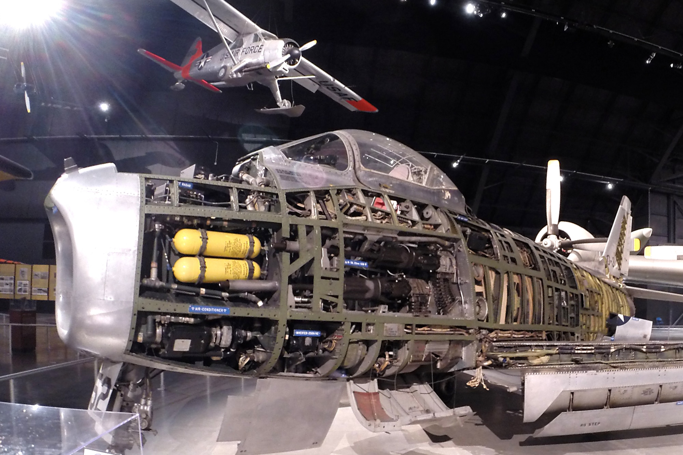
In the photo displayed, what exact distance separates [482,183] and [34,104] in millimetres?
13898

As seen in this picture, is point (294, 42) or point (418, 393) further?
point (294, 42)

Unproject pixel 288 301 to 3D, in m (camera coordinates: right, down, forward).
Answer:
(-0.50, 0.70, 4.31)

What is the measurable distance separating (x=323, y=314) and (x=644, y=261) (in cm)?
1426

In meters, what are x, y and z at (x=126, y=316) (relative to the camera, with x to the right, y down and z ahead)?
(-1.76, 0.73, 3.69)

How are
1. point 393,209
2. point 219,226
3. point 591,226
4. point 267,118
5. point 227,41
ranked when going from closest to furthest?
point 219,226, point 393,209, point 227,41, point 267,118, point 591,226

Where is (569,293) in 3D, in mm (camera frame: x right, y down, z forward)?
(3996, 1157, 7934)

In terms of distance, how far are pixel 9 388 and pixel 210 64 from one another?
7928 mm

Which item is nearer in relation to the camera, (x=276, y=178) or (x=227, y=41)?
(x=276, y=178)

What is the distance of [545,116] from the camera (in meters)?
16.5

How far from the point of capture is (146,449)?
16.5ft

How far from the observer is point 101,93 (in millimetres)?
11336

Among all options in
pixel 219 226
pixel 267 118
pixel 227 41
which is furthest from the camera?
pixel 267 118

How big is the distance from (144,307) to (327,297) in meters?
1.67

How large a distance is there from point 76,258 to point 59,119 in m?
8.98

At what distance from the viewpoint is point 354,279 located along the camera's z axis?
490 cm

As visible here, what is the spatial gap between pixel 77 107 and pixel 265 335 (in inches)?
374

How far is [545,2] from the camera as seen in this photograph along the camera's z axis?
13.6 metres

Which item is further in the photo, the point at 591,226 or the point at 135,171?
the point at 591,226

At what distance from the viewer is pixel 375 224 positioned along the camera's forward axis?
16.2 feet

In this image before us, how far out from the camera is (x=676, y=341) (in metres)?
7.99

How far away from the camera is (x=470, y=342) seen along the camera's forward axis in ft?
18.4

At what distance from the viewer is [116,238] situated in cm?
372
